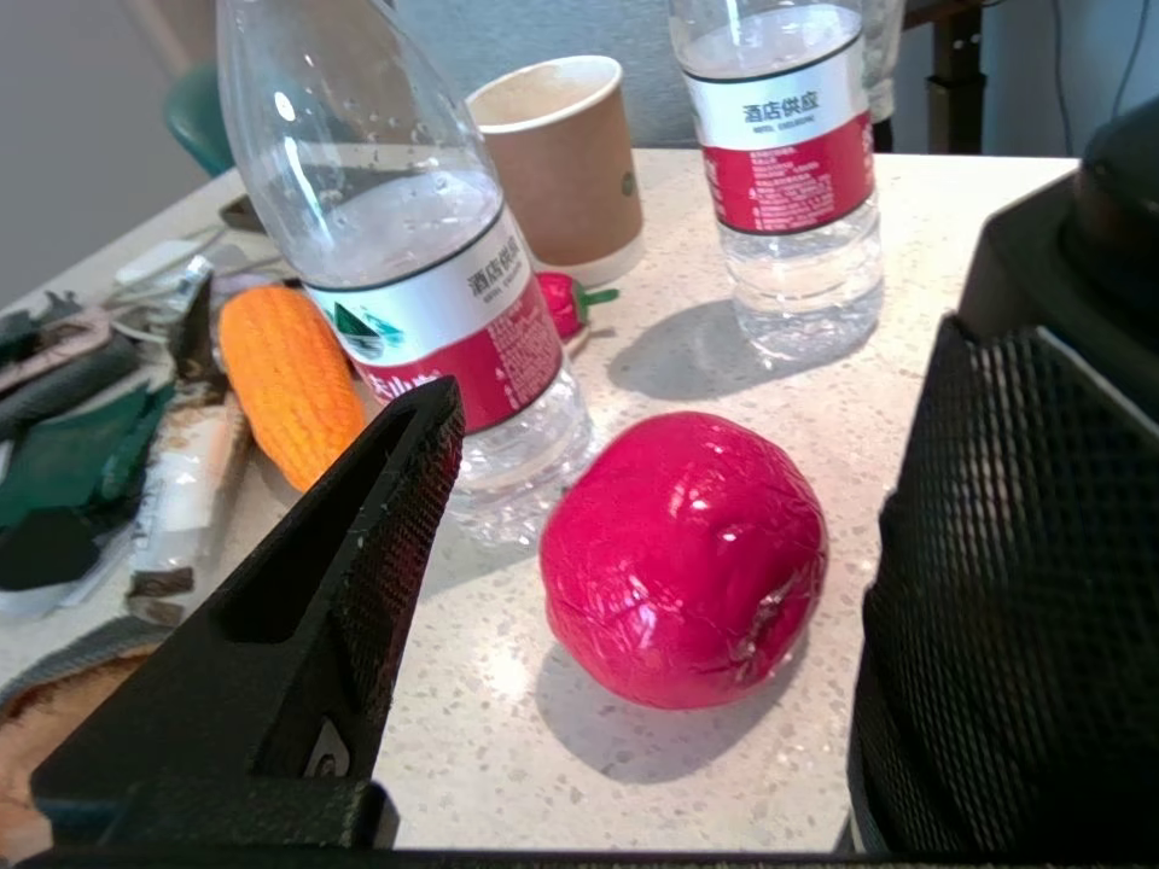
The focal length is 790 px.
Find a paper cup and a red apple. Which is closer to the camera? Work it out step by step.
Paper cup: at (563, 156), depth ≈ 35.9 cm
Red apple: at (681, 563), depth ≈ 18.9 cm
Comparison: 18.9 < 35.9
Closer to the camera: red apple
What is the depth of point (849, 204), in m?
0.287
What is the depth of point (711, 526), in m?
0.192
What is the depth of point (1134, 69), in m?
1.294
